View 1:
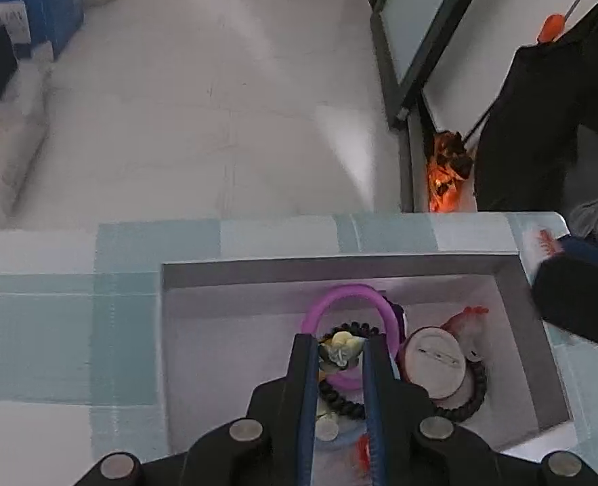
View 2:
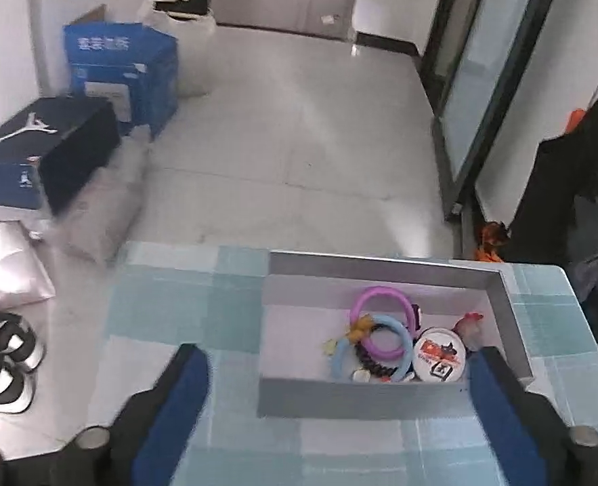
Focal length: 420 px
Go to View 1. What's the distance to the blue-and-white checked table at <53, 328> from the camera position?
188 mm
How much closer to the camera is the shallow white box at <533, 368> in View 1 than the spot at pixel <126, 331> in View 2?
106 mm
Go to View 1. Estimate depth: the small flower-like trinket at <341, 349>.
123 mm
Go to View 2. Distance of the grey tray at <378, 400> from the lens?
241 mm
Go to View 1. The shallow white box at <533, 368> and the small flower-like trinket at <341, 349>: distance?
128 mm
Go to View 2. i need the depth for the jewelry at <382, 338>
313 mm
